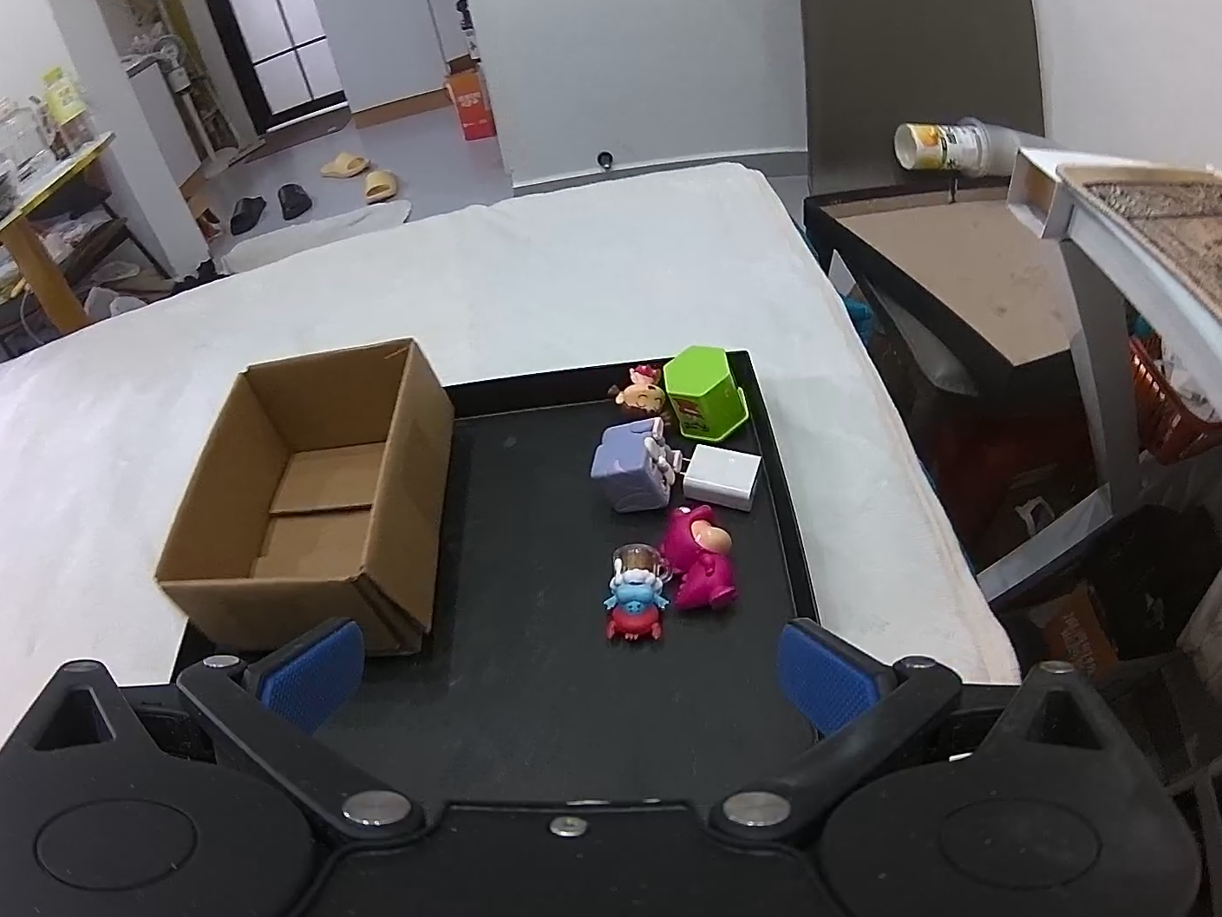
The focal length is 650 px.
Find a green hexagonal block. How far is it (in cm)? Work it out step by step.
Position in the image: (711, 409)
Endpoints: (689, 347), (720, 440)
Apparent size = sqrt((720 - 689)^2 + (440 - 347)^2) = 98 px
Real size ≈ 6.8 cm
Distance = focal length * real size / apparent size = 650 * 6.8 / 98 = 45.1 cm
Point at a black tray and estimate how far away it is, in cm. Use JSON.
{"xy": [518, 698], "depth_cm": 35.3}
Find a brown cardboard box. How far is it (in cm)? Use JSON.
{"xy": [311, 507], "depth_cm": 45.7}
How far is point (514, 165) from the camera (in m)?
1.624
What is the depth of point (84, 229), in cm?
131.6
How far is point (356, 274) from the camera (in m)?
0.713
